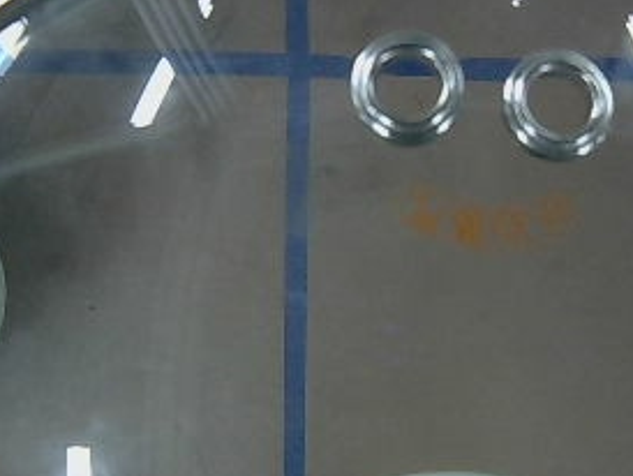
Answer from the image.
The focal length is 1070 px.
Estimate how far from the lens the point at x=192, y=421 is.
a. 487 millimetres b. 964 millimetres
a
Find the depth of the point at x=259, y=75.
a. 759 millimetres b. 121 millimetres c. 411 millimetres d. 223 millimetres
c
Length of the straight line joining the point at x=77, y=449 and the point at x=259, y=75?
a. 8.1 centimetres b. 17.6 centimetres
b
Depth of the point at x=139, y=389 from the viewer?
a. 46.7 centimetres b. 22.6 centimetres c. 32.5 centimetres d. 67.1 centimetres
a
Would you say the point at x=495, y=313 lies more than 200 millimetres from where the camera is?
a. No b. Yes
b
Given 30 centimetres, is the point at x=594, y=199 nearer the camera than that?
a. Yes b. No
b
